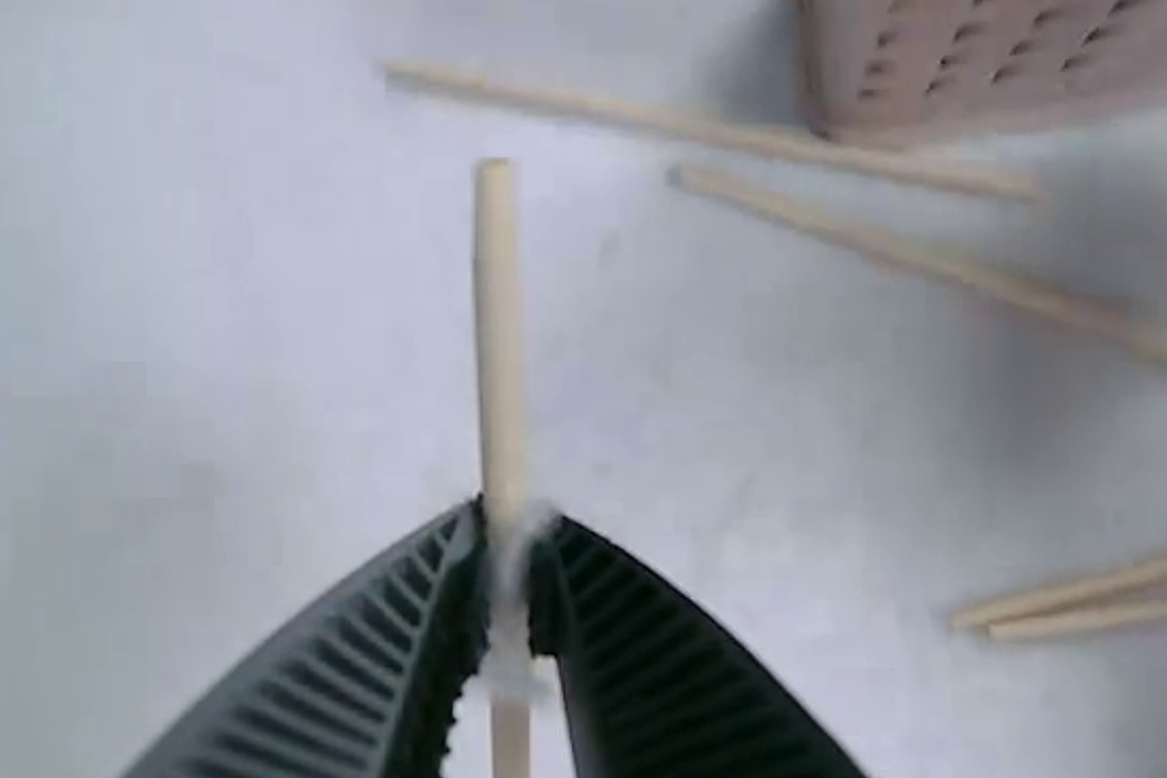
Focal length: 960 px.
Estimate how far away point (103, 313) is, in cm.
31.7
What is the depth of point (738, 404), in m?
0.27
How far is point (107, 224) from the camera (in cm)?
32.0
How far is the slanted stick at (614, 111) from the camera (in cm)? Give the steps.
Real span ≈ 19.7 cm
Edge pixels: (382, 68), (1040, 192)
Span in the image = √((1040 - 382)² + (192 - 68)²) = 670 px
Depth = focal length × real span / span in the image = 960 × 19.7 / 670 = 28.2 cm
